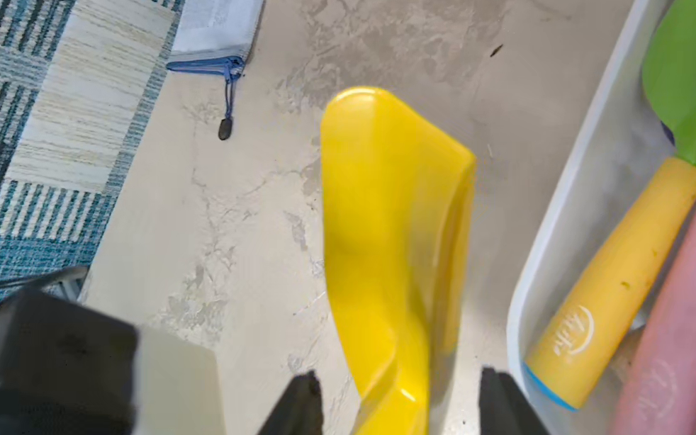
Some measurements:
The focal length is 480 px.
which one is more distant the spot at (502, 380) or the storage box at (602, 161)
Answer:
The storage box at (602, 161).
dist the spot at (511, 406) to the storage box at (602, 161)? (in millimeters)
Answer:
156 mm.
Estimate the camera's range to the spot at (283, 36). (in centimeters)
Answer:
45.7 cm.
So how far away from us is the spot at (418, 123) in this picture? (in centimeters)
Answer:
10.9 cm.
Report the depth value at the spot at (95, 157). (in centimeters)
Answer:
67.7 cm.
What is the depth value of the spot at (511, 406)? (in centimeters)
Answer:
8.6 cm.
